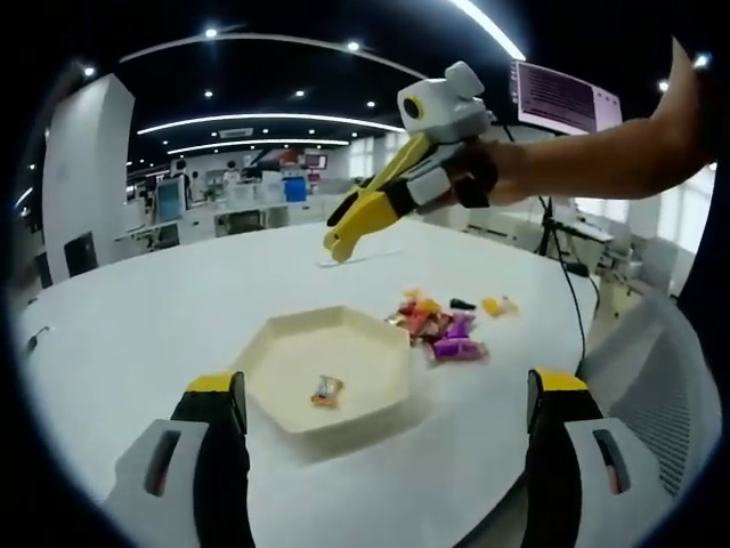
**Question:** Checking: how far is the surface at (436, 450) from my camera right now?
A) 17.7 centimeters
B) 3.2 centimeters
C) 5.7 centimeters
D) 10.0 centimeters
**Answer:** A) 17.7 centimeters

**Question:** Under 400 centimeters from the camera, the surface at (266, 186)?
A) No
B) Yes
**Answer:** B) Yes

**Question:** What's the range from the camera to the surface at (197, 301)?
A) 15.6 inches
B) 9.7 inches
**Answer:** A) 15.6 inches

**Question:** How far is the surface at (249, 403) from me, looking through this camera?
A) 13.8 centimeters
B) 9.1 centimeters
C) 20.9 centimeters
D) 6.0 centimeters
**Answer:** C) 20.9 centimeters

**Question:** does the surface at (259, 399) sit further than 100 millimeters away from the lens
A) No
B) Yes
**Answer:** B) Yes

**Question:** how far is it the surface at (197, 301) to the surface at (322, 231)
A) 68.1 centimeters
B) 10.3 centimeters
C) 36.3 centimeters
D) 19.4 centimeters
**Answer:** A) 68.1 centimeters

